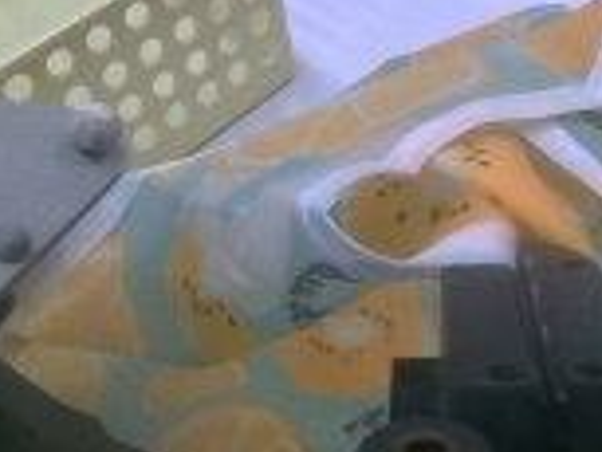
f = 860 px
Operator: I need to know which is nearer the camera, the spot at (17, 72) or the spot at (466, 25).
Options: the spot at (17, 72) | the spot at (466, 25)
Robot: the spot at (17, 72)
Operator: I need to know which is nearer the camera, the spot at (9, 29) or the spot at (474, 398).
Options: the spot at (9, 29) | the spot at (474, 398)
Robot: the spot at (474, 398)
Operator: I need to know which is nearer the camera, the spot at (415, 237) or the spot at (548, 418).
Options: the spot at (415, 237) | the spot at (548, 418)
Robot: the spot at (548, 418)
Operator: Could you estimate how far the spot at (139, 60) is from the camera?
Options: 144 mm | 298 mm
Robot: 298 mm
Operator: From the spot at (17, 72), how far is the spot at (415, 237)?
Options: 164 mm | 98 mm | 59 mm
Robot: 164 mm
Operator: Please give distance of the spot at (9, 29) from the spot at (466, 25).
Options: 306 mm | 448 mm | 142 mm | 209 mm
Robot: 209 mm
